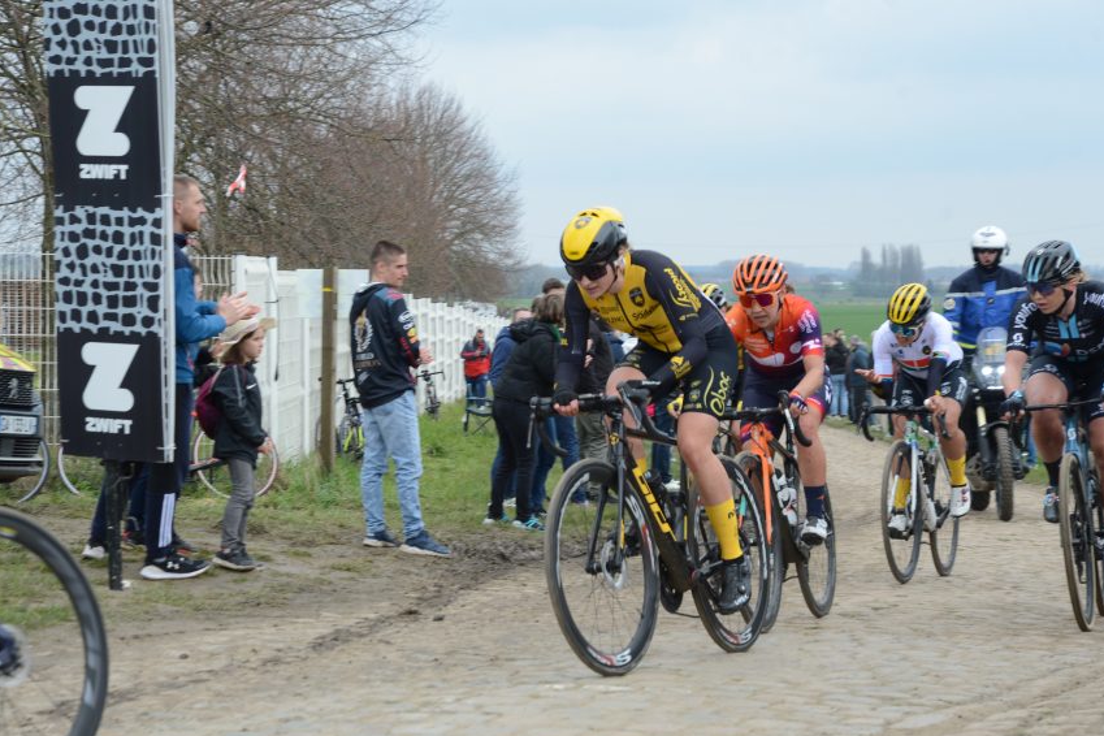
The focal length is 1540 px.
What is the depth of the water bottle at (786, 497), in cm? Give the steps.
Opposite edges: (783, 470), (791, 525)
Actual span ~ 33.5 cm
Span in the image = sqrt((791 - 783)**2 + (525 - 470)**2) = 56 px
Distance from the camera = focal length * actual span / span in the image = 1540 * 33.5 / 56 = 921.2 cm
